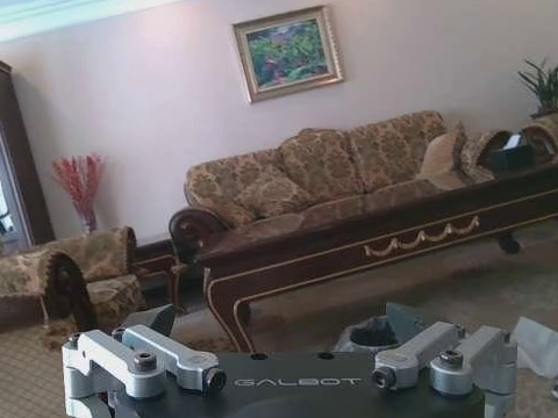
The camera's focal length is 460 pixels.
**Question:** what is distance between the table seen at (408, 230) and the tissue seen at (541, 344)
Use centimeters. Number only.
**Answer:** 57.6

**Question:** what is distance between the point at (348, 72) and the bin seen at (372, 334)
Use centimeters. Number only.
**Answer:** 293.3

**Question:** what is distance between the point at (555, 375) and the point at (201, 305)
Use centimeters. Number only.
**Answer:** 214.6

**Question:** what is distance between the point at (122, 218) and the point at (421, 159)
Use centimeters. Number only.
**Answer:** 238.0

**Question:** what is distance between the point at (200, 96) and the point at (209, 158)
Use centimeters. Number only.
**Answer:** 50.4

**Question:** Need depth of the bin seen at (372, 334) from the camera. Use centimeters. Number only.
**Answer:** 131.5

